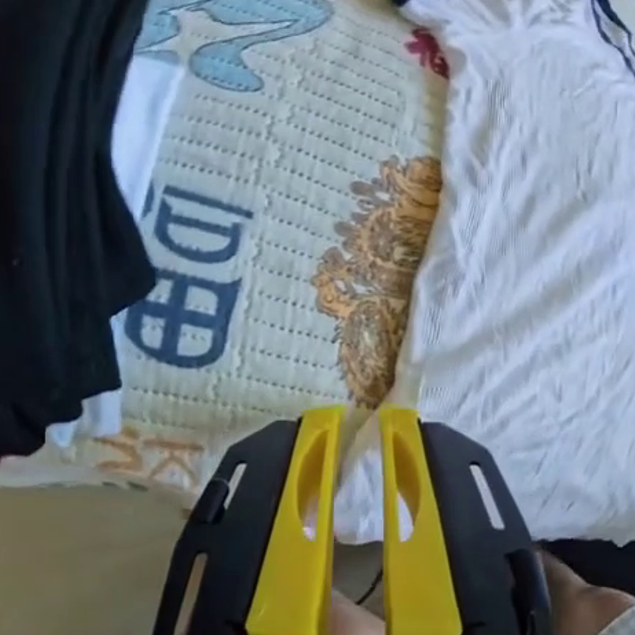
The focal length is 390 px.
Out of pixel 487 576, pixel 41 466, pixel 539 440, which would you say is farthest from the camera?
pixel 539 440

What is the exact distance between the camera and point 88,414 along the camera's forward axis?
0.451 feet

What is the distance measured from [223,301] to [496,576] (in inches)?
5.80

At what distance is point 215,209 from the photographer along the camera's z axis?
0.18m

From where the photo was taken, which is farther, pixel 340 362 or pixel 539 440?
pixel 539 440

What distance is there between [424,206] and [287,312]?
100 millimetres

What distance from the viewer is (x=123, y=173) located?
15.5 cm

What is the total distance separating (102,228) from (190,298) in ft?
0.20

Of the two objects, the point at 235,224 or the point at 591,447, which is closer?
the point at 235,224

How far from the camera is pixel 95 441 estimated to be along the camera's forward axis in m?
0.15

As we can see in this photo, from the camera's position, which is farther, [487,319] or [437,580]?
[487,319]

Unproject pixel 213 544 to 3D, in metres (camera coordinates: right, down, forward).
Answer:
(-0.023, 0.046, 0.069)

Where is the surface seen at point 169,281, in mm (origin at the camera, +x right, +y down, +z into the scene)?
(-64, -17, 164)

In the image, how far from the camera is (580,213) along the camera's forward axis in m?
0.25

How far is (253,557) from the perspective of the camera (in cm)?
6.6

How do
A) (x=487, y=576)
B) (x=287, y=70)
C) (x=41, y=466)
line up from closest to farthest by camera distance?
(x=487, y=576) → (x=41, y=466) → (x=287, y=70)

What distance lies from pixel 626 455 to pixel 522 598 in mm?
344

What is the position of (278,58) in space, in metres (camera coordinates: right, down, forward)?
(-0.024, -0.143, 0.191)

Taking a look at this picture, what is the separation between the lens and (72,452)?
0.14 m

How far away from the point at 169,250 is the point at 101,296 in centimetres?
6.6

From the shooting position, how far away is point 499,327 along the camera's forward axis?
0.22 meters

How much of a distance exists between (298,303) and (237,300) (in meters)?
0.03

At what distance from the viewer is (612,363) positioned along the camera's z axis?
0.26 metres
